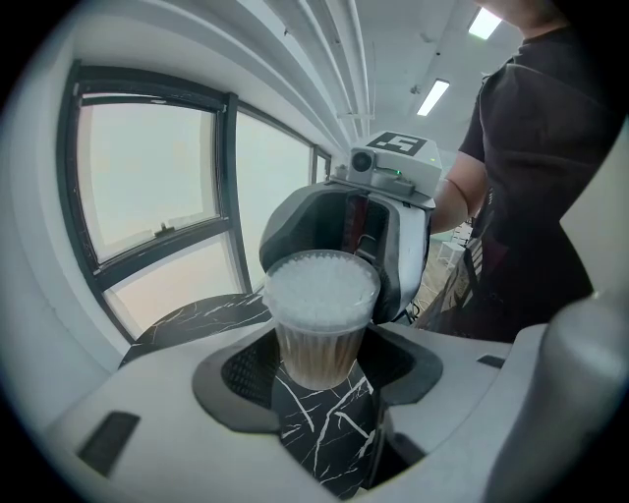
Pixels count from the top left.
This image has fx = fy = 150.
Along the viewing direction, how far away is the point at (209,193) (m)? 0.805m
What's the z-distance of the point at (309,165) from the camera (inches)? 82.4in
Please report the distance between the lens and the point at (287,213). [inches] 3.7in
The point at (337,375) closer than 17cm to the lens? Yes
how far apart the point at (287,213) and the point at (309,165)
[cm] 237.8cm
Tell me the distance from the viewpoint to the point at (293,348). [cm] 7.9cm
